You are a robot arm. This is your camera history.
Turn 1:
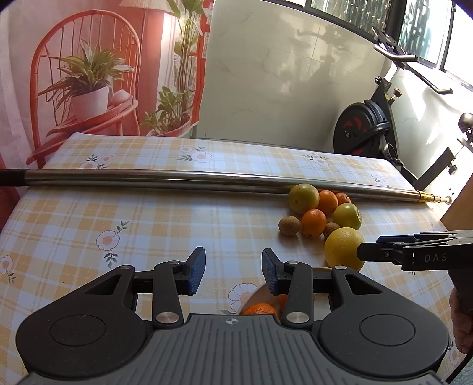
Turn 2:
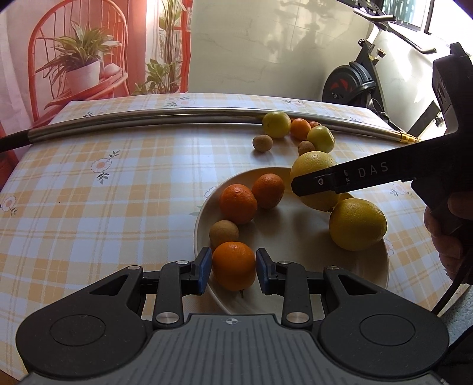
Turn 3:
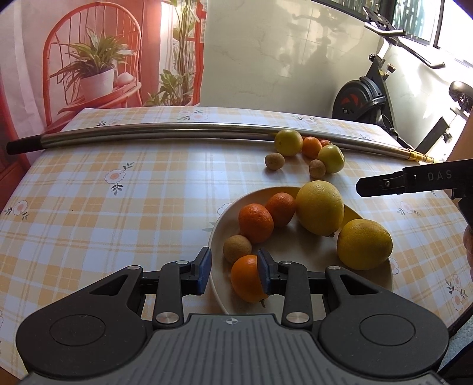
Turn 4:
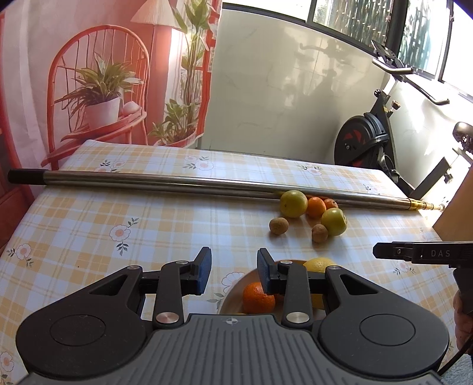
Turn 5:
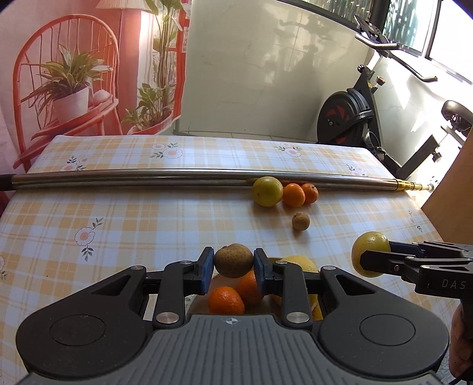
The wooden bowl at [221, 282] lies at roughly 0.222 metres from the camera.
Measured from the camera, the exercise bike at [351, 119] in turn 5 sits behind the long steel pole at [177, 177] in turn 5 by 0.723 metres.
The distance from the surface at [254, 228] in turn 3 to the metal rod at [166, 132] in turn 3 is 0.240 metres.
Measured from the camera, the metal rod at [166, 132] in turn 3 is 0.351 metres away.
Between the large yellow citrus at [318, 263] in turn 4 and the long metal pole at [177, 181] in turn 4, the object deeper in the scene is the long metal pole.
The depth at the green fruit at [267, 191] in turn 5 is 0.326 metres.
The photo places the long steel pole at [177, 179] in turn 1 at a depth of 0.314 metres.
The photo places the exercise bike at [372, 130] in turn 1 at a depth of 1.013 metres.
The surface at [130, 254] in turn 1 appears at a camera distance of 0.233 metres.
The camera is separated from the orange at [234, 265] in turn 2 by 0.139 metres.
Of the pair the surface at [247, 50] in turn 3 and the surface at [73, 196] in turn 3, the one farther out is the surface at [247, 50] in turn 3.
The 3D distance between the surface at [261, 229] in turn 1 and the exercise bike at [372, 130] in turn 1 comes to 1.118 metres.
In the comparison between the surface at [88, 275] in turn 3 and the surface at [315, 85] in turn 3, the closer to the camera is the surface at [88, 275] in turn 3.
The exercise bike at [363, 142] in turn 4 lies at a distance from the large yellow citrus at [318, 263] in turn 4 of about 1.232 metres.
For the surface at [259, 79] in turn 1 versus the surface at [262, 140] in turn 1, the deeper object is the surface at [262, 140] in turn 1.
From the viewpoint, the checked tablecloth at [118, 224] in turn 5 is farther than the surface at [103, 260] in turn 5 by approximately 0.042 metres.
